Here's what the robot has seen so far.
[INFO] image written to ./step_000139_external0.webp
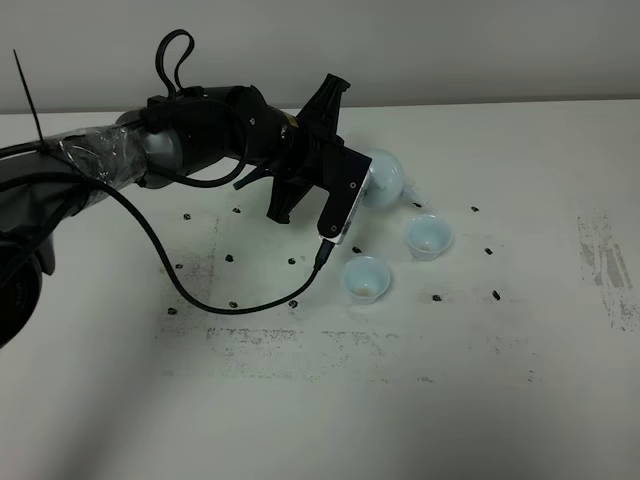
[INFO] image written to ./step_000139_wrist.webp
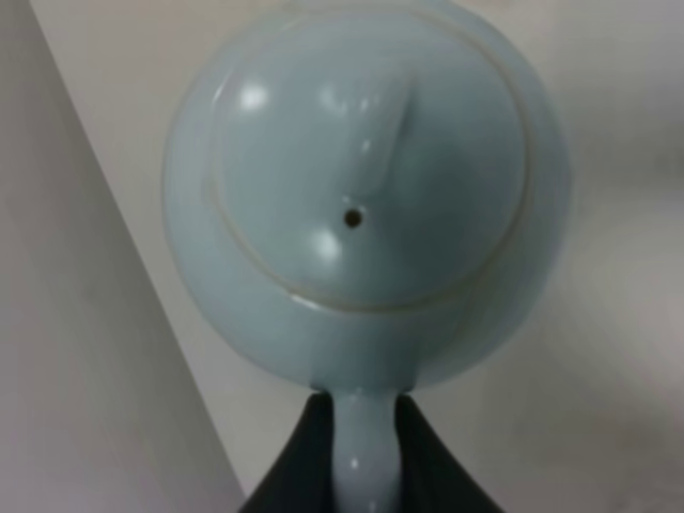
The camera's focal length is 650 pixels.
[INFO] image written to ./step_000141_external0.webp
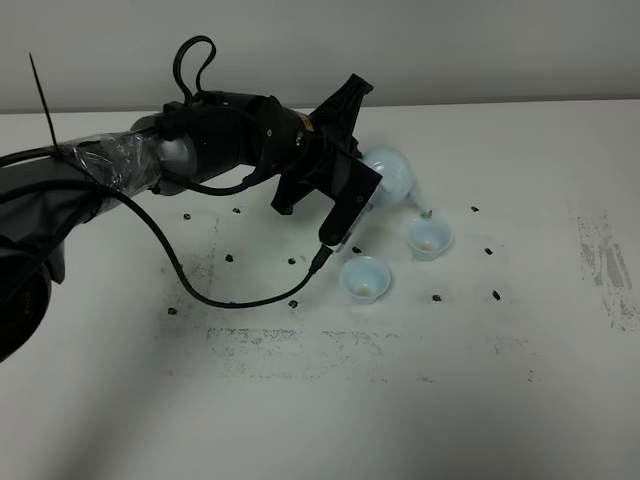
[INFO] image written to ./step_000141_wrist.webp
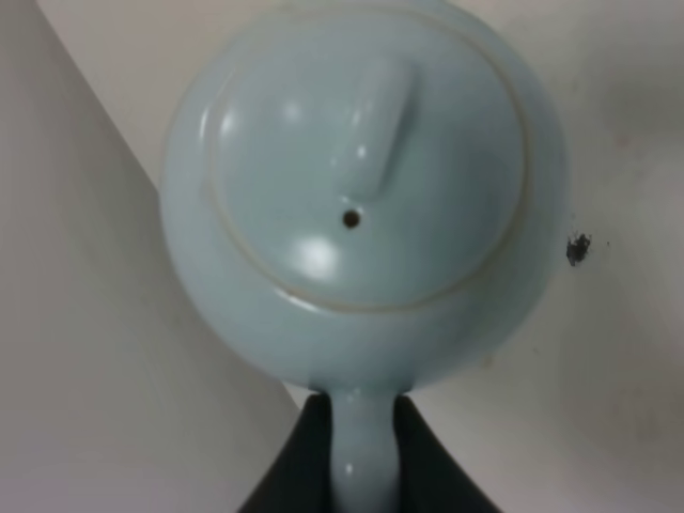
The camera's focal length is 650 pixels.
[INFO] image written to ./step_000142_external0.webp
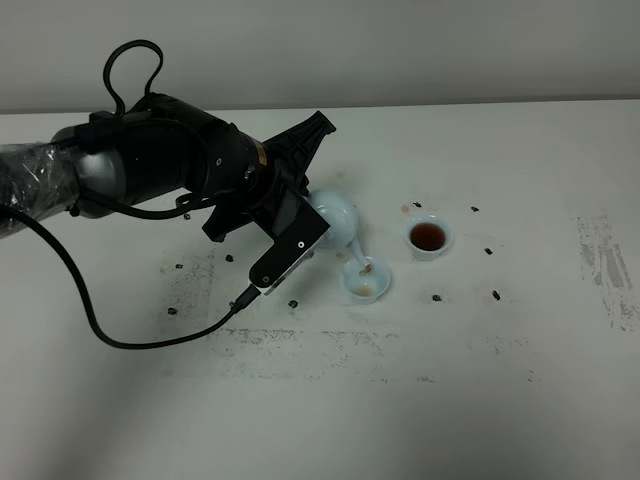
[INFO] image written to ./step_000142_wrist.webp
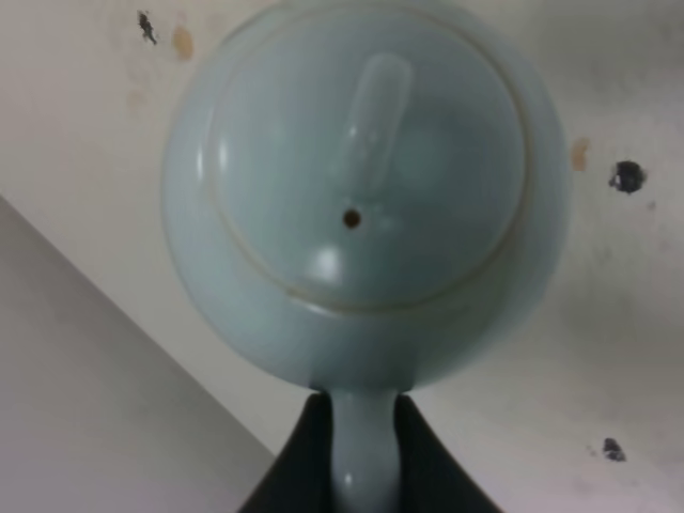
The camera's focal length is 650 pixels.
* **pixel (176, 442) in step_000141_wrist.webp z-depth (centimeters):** 34.8
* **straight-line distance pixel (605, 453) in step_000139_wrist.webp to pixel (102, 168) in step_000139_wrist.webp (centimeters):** 28.5
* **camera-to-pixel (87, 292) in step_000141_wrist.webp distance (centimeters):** 35.1
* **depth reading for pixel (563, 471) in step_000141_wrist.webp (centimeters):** 23.2
